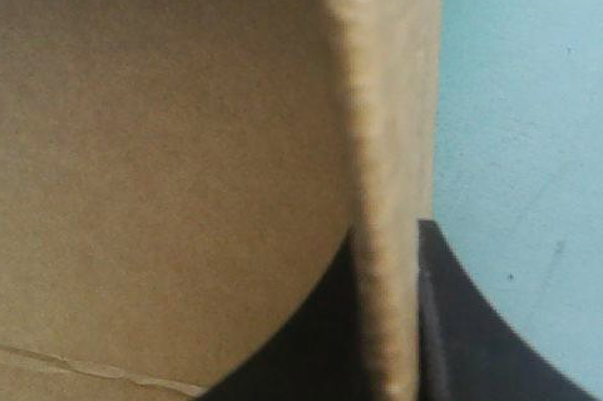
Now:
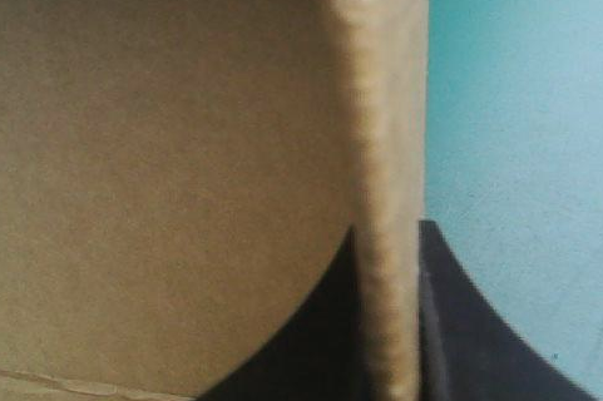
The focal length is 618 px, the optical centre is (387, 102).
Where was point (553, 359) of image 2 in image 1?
[509, 279]
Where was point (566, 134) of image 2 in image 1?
[525, 61]
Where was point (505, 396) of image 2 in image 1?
on the gripper
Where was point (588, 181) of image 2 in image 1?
[546, 106]
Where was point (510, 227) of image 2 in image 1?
[469, 154]
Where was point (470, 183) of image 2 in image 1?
[429, 111]
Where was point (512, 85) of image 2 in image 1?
[471, 12]
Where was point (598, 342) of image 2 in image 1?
[553, 262]
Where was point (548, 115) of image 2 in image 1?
[507, 42]
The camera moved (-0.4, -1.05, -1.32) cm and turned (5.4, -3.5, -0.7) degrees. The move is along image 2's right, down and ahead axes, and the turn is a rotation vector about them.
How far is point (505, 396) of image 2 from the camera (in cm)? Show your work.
Same point in image 1: it moves with the camera, so can't triangulate
Estimated depth ≈ 6.6 cm
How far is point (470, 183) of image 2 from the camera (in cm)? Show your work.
Same point in image 1: (429, 111)
Lens distortion: small
With the camera's turn undone = (429, 111) rotated by (-5.4, 3.5, 0.7) degrees = (467, 171)
Shift in y = 171 − 183 = -12 px
Pixels from centre = 171 − 102 = 69 px
Depth = (focal length × move down − pixels from centre × move ahead) / shift = (618 × (-1.05) − 69 × (-1.32)) / (-12) = (-648.9 − (-91.08)) / (-12) = -557.82 / (-12) = 46.5 cm
